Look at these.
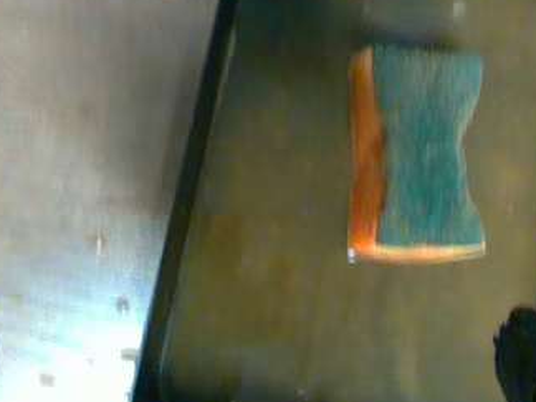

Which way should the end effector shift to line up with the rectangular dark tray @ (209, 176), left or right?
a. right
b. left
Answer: b. left
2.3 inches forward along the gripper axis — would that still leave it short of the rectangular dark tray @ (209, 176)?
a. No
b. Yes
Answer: b. Yes
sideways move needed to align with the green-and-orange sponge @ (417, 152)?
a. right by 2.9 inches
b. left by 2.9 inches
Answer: a. right by 2.9 inches
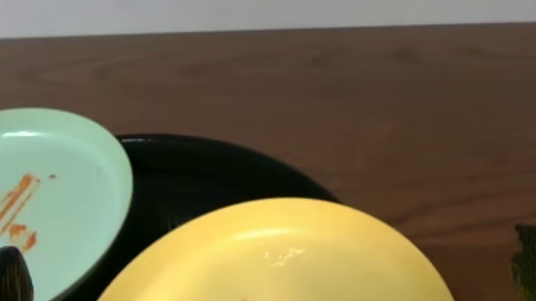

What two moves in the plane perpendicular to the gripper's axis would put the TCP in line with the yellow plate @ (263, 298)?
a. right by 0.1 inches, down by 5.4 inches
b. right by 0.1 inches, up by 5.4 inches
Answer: a. right by 0.1 inches, down by 5.4 inches
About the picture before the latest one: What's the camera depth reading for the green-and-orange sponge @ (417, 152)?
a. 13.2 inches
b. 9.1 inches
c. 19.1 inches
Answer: b. 9.1 inches
